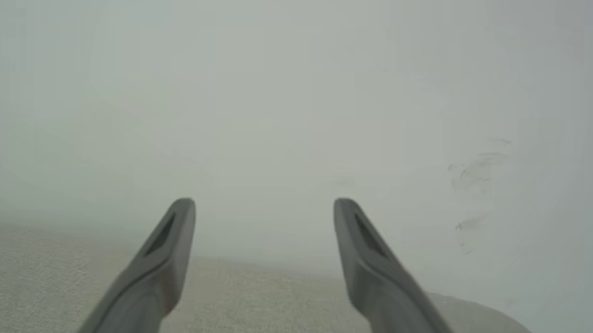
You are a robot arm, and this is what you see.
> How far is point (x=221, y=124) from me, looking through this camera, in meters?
0.569 m.
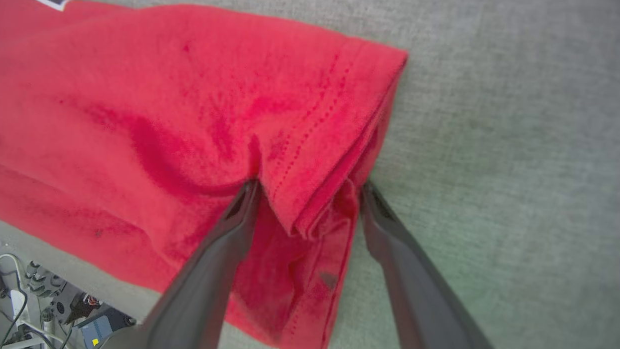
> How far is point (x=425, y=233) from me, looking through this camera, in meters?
0.091 m.
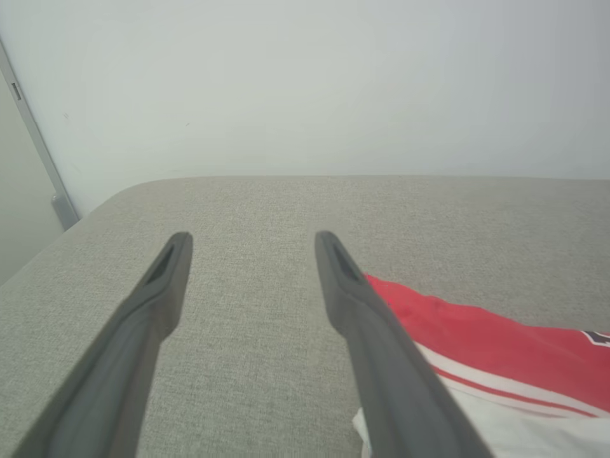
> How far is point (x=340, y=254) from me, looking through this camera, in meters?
0.092 m.
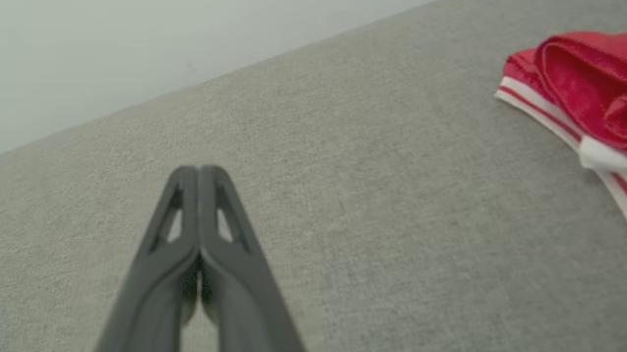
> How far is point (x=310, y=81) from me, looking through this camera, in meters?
0.377 m.
